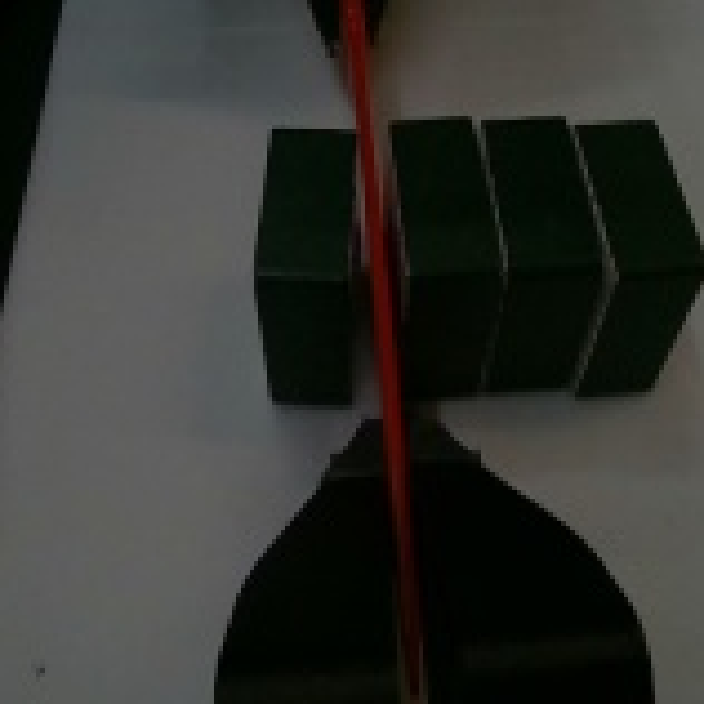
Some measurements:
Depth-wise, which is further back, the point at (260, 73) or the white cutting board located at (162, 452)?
point at (260, 73)
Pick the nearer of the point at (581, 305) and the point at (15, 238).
point at (581, 305)
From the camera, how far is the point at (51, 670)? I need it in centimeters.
14.2
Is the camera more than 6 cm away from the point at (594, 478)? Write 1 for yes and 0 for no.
1
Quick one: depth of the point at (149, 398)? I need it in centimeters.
17.0
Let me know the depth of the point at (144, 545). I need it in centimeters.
15.3
